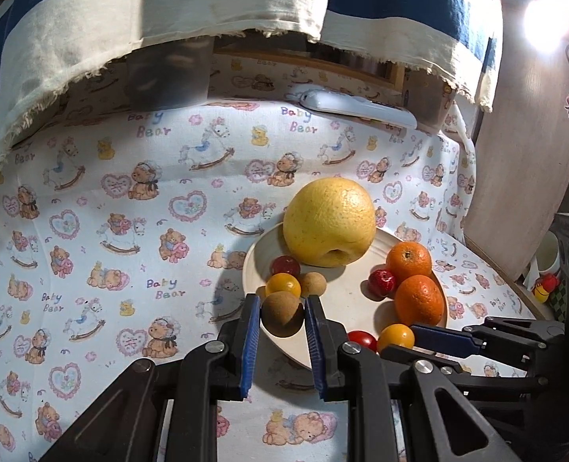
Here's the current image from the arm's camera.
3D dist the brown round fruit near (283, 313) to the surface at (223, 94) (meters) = 0.244
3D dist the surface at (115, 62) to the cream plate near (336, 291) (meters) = 0.385
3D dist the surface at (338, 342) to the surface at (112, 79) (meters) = 0.344
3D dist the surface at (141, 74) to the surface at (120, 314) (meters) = 0.206
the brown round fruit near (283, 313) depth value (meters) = 0.116
